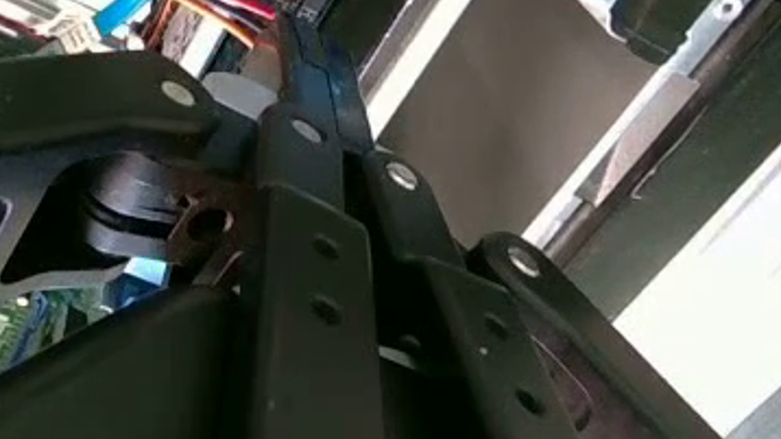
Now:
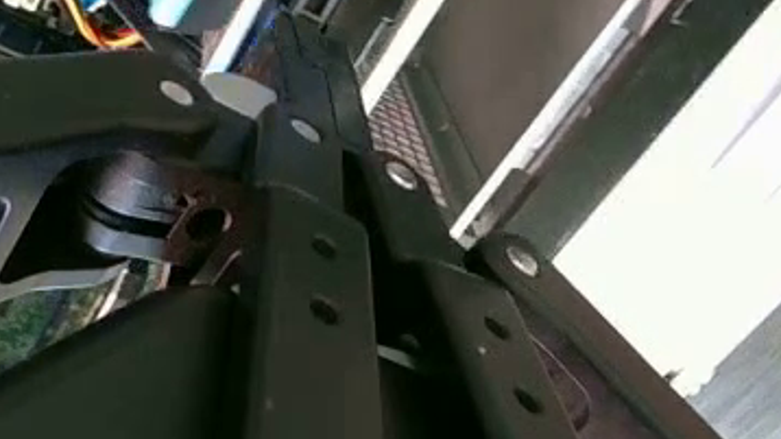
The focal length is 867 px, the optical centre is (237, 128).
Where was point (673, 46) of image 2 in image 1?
[633, 223]
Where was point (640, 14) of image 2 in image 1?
[593, 183]
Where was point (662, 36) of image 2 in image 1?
[620, 209]
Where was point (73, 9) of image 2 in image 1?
out of view
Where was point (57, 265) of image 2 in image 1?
on the gripper
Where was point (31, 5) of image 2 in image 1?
out of view
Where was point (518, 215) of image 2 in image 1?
hidden
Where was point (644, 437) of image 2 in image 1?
on the gripper
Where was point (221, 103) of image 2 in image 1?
on the gripper
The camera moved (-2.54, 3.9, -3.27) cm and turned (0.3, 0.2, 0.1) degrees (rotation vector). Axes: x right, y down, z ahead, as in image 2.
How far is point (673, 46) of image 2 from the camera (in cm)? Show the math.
Match in image 1: (633, 223)
Lens distortion: small
Without the rotation = (633, 223) rotated by (-0.3, -0.2, -0.1) degrees = (630, 227)
Disparity in y = 227 - 46 = 181 px
Pixels from centre = 227 - 128 = 99 px
Depth = (focal length · move down - pixels from centre · move ahead) / disparity = (867 · 3.9 - 99 · (-3.27)) / 181 = (3381.3 - (-323.73)) / 181 = 3705.03 / 181 = 20.5 cm
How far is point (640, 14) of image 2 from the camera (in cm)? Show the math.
Match in image 1: (593, 183)
Lens distortion: small
Without the rotation = (593, 183) rotated by (-0.3, -0.2, -0.1) degrees = (590, 187)
Disparity in y = 187 - 14 = 173 px
Pixels from centre = 187 - 128 = 59 px
Depth = (focal length · move down - pixels from centre · move ahead) / disparity = (867 · 3.9 - 59 · (-3.27)) / 173 = (3381.3 - (-192.93)) / 173 = 3574.23 / 173 = 20.7 cm
